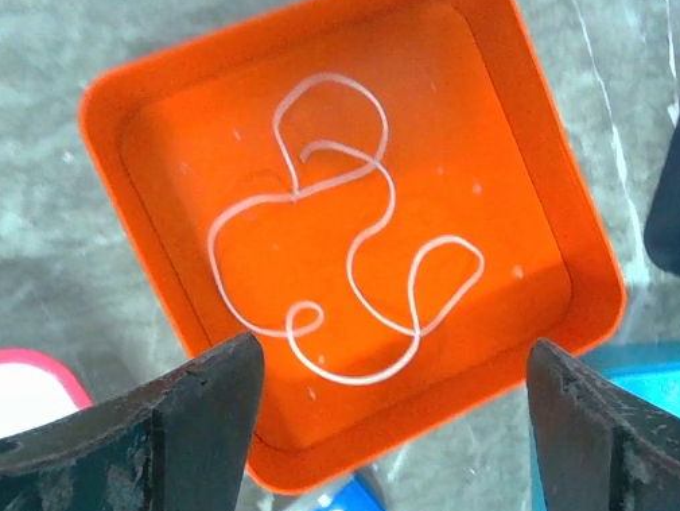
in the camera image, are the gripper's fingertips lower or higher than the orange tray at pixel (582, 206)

lower

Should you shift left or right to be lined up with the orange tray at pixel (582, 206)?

right

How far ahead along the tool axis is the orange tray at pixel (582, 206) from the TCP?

11.2 centimeters

